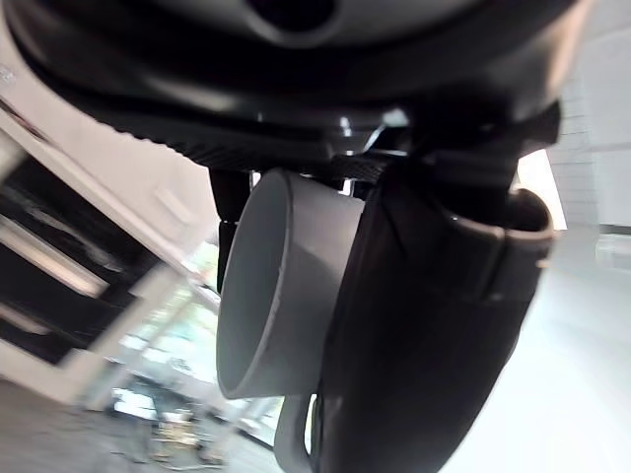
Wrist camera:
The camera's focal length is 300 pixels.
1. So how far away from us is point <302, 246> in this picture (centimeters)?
8.0 cm
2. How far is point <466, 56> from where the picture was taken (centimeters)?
4.2 cm
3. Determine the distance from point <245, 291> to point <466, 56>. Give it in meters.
0.126 m
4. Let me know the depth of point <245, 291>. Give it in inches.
5.6 in
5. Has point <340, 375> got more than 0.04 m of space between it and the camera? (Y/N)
Y
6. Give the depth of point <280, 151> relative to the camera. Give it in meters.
0.063 m
